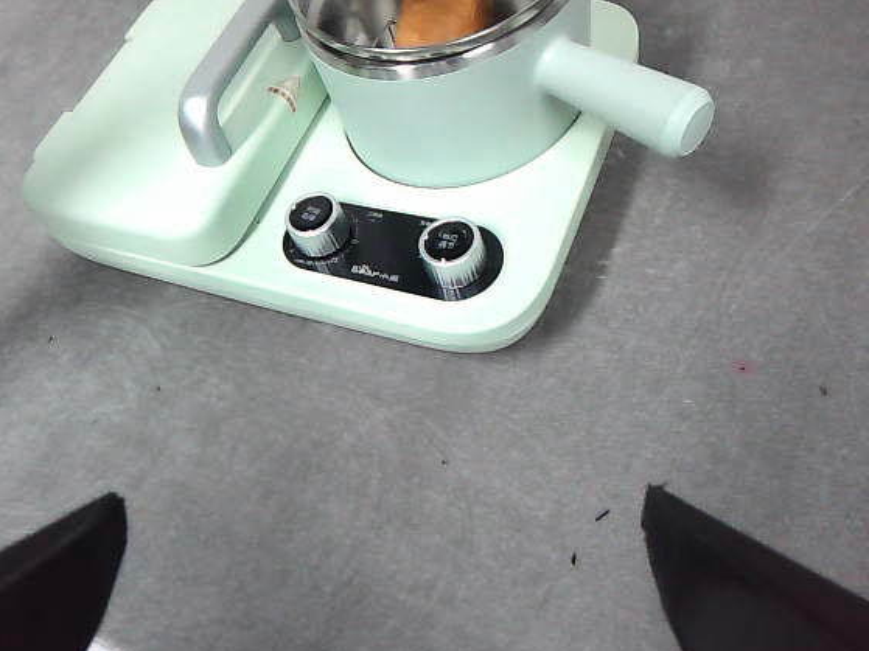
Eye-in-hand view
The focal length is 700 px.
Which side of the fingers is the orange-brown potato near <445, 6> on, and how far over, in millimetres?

31 millimetres right to line up with the orange-brown potato near <445, 6>.

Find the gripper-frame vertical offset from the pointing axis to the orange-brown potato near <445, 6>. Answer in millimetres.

In gripper coordinates, the vertical correction needed to align with the orange-brown potato near <445, 6> is 104 millimetres up.

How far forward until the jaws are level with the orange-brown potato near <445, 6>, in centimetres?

Roughly 29.9 centimetres.

